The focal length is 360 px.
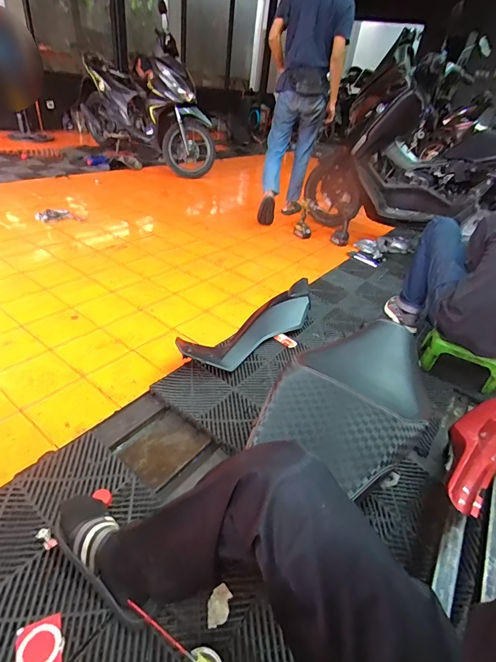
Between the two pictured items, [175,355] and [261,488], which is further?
[175,355]

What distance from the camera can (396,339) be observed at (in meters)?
0.952

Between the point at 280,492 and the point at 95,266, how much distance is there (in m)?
1.669

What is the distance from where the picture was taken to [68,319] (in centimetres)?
146.3

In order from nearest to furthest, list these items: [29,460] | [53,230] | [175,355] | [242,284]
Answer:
[29,460]
[175,355]
[242,284]
[53,230]

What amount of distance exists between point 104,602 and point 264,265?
68.35 inches

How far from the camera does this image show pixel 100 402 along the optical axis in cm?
110.0

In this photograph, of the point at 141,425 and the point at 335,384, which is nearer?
the point at 335,384

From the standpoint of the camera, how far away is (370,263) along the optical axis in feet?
7.337

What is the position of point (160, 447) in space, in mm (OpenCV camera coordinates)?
(-252, 333, 1023)

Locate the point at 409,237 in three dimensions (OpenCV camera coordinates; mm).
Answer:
(1077, -625, 2379)

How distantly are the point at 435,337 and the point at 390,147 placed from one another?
1647 mm

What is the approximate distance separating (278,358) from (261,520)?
0.993m

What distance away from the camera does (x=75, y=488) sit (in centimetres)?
88.1

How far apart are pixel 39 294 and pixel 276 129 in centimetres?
199.6

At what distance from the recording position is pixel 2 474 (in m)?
0.892

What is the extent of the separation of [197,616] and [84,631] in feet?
0.682

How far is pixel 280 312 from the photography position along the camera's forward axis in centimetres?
157.5

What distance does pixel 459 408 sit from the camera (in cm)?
127.9

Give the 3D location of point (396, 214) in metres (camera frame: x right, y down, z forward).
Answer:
(0.960, -0.750, 2.303)

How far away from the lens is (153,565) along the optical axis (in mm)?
620

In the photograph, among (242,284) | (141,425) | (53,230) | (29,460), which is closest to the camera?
(29,460)

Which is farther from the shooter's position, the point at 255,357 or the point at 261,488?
the point at 255,357
